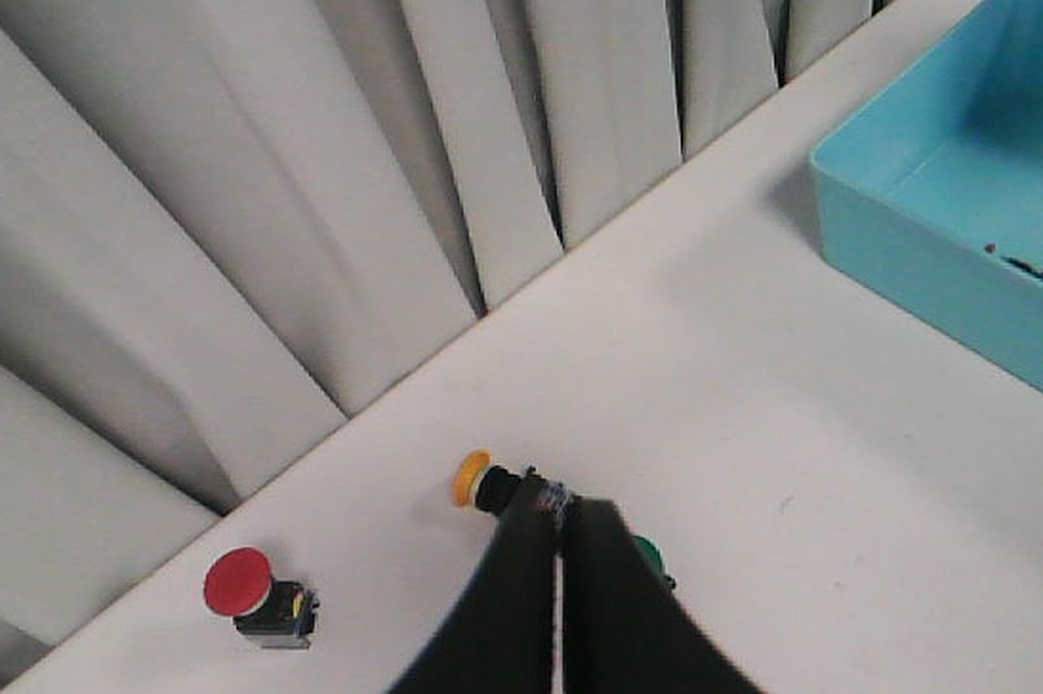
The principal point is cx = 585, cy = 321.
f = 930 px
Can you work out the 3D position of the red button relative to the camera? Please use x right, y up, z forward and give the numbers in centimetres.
(-19.1, -14.1, 51.8)
